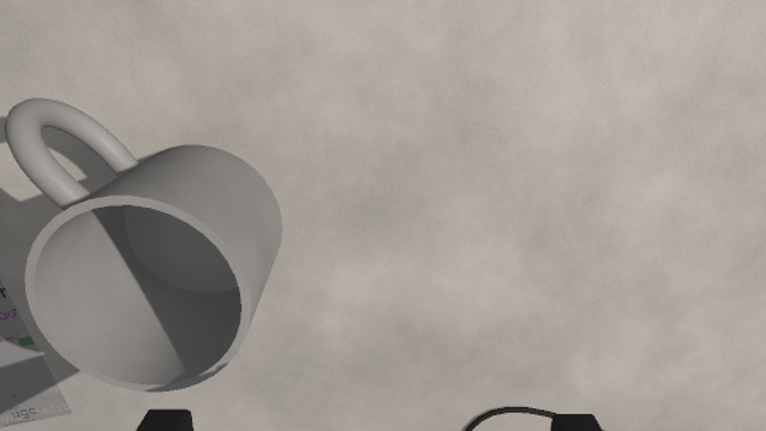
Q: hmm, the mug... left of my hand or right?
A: Left
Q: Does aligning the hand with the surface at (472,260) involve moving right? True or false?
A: True
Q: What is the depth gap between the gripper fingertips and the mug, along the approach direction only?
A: 0.143 m
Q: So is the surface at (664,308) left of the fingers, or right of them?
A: Right
